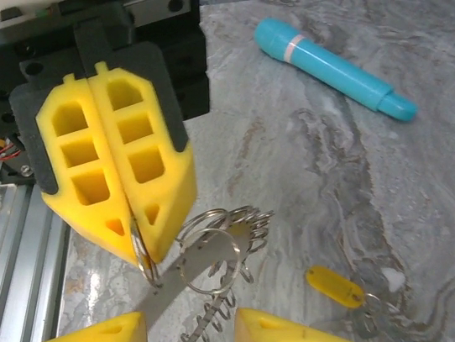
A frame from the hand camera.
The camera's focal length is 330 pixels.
Measure longest side of the teal stick.
=> approximately 23.3 cm
Estimate the distance from the camera to the table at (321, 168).
=> approximately 35.3 cm
